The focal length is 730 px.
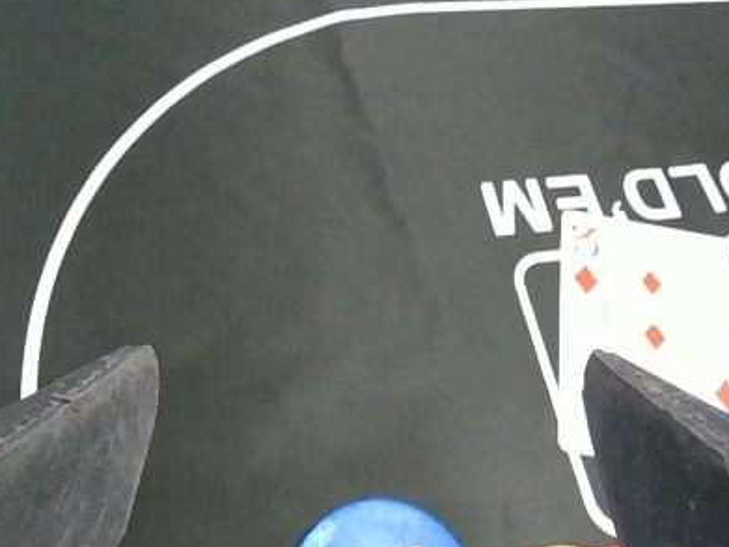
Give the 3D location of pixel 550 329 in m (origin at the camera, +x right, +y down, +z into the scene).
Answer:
(0.060, 0.018, 0.234)

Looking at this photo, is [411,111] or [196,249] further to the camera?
[411,111]

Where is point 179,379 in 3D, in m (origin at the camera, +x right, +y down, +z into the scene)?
(-0.054, 0.031, 0.215)

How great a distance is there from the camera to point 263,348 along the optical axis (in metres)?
0.222

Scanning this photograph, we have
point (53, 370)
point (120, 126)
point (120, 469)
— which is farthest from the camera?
point (120, 126)

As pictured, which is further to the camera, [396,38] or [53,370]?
[396,38]

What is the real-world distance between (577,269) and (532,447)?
6.6cm

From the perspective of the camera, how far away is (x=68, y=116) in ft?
0.858

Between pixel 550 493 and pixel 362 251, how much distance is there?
96 millimetres

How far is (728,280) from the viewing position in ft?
0.819

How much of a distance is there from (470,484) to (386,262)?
0.076 metres

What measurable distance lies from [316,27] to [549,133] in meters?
0.104

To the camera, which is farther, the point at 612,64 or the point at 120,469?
the point at 612,64

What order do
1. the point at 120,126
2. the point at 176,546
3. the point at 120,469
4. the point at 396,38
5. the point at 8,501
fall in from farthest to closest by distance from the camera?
the point at 396,38 > the point at 120,126 > the point at 176,546 > the point at 120,469 > the point at 8,501

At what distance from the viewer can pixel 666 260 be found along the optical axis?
25.2 centimetres

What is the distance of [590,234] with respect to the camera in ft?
0.836

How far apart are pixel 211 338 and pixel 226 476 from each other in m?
0.043

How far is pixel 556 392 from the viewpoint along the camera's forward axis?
223 mm

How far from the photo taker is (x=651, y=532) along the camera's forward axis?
0.114m

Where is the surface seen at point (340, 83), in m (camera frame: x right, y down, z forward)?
(-0.009, -0.073, 0.282)

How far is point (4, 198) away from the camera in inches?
9.52

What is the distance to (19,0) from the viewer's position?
290 mm

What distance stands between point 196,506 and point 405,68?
0.182m
